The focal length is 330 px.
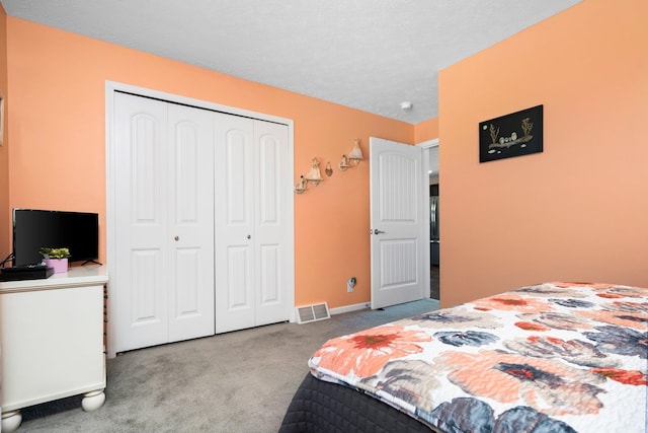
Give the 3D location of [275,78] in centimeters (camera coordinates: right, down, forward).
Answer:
(-45, -129, 308)

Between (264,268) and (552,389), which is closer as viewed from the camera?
(552,389)

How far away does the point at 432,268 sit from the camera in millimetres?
7418

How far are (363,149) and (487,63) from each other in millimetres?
1639

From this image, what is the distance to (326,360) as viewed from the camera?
91 cm

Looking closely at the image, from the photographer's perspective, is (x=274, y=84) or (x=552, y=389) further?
(x=274, y=84)

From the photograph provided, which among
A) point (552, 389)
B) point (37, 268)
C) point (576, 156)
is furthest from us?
point (576, 156)

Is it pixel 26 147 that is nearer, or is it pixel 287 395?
pixel 287 395

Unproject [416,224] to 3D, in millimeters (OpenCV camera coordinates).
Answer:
(1209, 106, 4270)

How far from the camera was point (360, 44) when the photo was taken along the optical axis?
249 centimetres

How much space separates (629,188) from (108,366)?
11.6 ft

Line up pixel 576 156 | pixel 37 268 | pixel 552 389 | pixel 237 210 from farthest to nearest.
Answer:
pixel 237 210
pixel 576 156
pixel 37 268
pixel 552 389

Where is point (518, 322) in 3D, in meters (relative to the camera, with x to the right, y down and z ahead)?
(0.63, 0.34, 1.06)

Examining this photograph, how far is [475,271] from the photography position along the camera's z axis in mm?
2680

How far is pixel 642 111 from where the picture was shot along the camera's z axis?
1.84 meters

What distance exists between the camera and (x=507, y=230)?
247cm

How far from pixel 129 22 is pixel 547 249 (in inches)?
128

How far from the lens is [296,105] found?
11.3 ft

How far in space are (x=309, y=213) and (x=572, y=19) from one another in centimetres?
256

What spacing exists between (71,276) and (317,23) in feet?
7.07

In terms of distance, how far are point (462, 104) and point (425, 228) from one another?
1.95 metres

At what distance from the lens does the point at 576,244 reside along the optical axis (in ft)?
6.91

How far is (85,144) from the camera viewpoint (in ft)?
7.89
